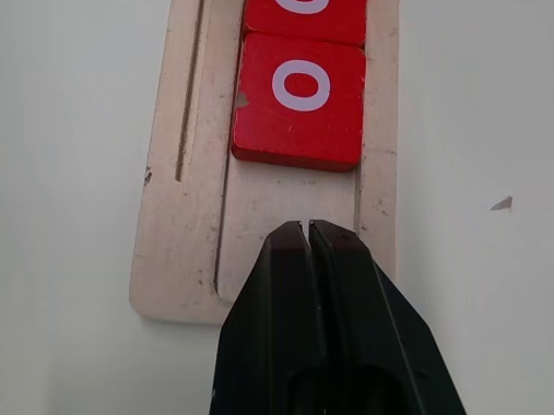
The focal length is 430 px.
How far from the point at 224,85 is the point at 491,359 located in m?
0.094

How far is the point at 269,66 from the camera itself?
101 mm

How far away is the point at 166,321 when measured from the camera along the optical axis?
0.100m

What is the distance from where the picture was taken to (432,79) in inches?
4.68

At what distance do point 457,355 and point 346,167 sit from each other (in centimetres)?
5.4

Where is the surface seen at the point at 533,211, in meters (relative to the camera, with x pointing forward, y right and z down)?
(0.117, 0.069, 0.001)

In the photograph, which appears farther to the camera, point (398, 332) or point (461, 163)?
point (461, 163)

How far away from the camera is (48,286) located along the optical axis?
0.100m

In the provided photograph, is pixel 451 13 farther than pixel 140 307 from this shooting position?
Yes

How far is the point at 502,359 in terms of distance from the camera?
0.109 metres

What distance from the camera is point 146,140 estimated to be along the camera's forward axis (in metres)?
0.108

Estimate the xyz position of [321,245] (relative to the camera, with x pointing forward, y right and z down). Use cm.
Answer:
(8.4, 0.9, 0.7)

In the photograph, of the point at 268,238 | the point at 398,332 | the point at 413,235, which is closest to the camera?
the point at 398,332

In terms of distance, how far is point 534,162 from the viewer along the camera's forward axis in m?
0.119

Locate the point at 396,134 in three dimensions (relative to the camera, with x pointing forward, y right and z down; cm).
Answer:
(10.9, 3.0, -1.8)

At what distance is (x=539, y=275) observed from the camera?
11.4cm

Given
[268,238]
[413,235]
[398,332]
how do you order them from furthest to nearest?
[413,235] → [268,238] → [398,332]

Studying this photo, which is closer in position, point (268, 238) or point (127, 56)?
point (268, 238)

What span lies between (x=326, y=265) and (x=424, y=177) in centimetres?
5.0

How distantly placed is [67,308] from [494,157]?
115mm

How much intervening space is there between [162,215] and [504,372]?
0.092m

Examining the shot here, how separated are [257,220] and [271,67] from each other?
0.036 meters

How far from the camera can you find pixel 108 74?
110mm
